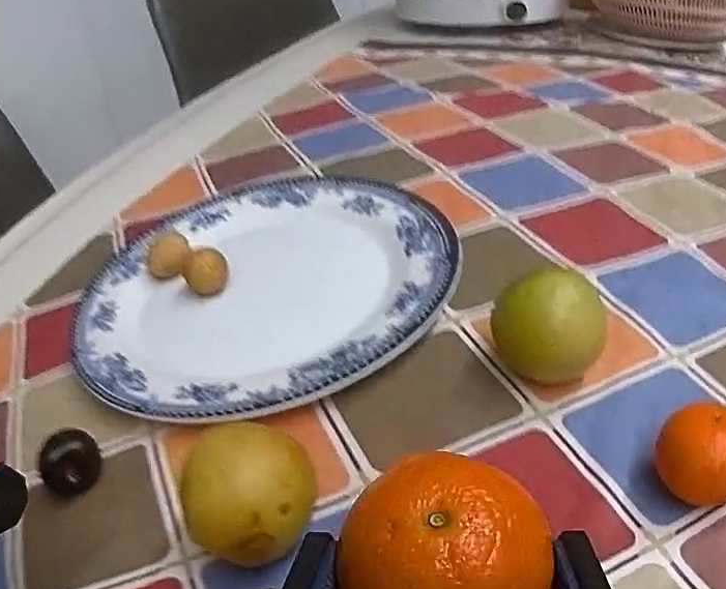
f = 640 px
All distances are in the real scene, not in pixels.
What's the spatial distance between the spot at pixel (x=610, y=563) and the spot at pixel (x=673, y=95)? about 20.2 inches
The spot at pixel (x=81, y=567) and the spot at pixel (x=673, y=95): which is further from the camera? the spot at pixel (x=673, y=95)
In three-dimensional space, how far apart are the spot at pixel (x=664, y=141) and the spot at pixel (x=81, y=567)? about 19.2 inches
Which object lies further away from the lens, the spot at pixel (x=363, y=391) or the spot at pixel (x=664, y=141)? the spot at pixel (x=664, y=141)
Need to know the nearer one: the spot at pixel (x=369, y=286) or the spot at pixel (x=417, y=326). the spot at pixel (x=417, y=326)
